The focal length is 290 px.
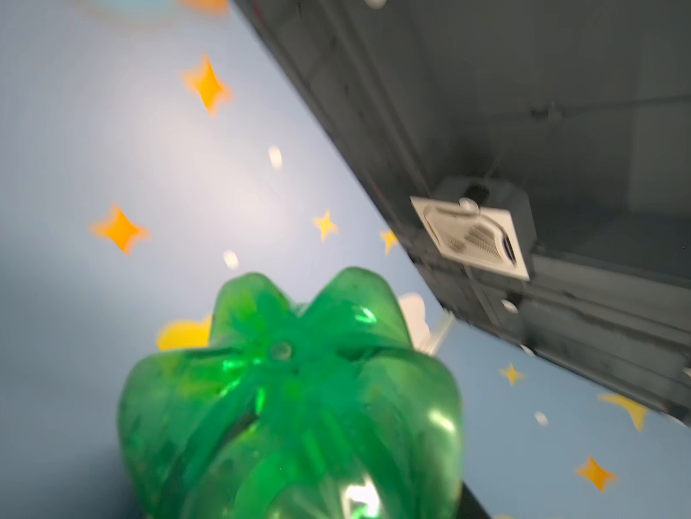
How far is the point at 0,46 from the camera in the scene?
249mm

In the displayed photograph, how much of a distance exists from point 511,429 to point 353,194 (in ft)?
2.123

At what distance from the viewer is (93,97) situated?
0.296m

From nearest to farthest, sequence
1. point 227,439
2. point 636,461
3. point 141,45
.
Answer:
point 227,439, point 141,45, point 636,461

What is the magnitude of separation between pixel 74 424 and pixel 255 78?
51.6cm

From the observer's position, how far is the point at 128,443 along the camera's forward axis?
0.056 meters

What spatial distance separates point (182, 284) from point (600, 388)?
0.888 metres

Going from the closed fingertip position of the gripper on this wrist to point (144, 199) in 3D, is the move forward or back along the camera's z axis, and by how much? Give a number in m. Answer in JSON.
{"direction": "forward", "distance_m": 0.256}

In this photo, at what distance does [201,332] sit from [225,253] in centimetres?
12.6

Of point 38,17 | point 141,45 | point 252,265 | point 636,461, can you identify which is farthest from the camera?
point 636,461

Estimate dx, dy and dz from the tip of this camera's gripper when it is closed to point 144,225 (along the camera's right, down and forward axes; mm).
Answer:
(-250, -98, 264)

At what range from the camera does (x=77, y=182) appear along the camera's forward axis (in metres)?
0.302

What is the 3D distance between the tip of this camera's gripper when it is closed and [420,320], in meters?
0.785

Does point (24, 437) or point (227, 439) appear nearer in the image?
point (227, 439)

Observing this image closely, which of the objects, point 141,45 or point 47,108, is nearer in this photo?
point 47,108

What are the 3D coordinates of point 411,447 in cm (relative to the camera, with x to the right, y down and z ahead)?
(1.3, 3.5, 5.7)

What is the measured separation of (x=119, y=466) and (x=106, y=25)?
55.9 centimetres

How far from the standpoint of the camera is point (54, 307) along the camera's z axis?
0.310 m

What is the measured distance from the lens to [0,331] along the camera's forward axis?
285mm

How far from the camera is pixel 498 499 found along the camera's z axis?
2.153ft

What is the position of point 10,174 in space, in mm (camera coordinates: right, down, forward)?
(-339, -81, 267)

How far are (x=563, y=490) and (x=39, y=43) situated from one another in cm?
104.5

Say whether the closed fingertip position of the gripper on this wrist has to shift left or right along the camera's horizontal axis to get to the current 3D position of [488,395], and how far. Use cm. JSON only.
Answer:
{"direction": "right", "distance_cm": 38.0}

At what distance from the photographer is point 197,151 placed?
0.372m

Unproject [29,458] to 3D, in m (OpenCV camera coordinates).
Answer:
(-0.433, 0.252, 0.336)

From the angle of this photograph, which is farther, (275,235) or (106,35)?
(275,235)

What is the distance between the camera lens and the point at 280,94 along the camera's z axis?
424mm
